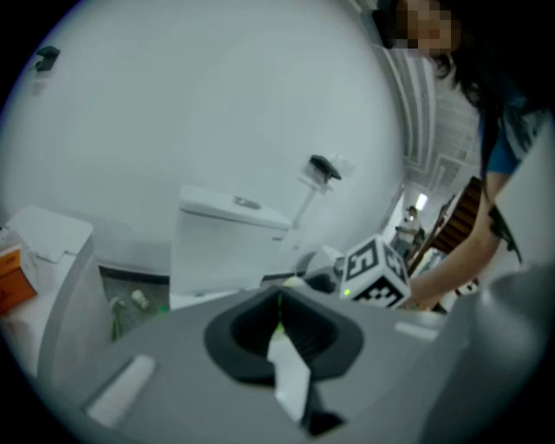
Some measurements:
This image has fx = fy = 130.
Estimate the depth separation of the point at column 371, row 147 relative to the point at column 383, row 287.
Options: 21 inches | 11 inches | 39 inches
39 inches
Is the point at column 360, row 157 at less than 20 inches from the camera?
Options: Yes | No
No
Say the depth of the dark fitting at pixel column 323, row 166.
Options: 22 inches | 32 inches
32 inches
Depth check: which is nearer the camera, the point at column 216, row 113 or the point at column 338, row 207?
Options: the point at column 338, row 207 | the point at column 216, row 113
the point at column 216, row 113
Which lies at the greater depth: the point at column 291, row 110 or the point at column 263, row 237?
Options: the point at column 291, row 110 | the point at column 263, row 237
the point at column 291, row 110
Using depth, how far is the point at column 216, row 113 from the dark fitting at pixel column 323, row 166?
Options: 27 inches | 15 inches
27 inches
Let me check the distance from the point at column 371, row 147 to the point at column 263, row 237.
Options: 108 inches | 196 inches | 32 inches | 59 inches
59 inches
